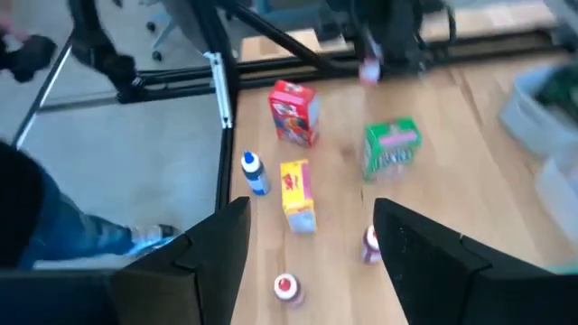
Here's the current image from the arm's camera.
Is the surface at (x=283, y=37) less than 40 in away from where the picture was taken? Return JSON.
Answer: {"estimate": true}
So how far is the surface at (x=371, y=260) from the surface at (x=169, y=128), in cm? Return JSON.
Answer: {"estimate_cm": 163.7}
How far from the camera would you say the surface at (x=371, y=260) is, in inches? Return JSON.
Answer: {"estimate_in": 16.8}
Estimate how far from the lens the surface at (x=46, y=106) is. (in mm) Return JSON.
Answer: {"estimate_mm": 2044}
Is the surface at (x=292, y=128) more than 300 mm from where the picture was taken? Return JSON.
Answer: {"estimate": true}
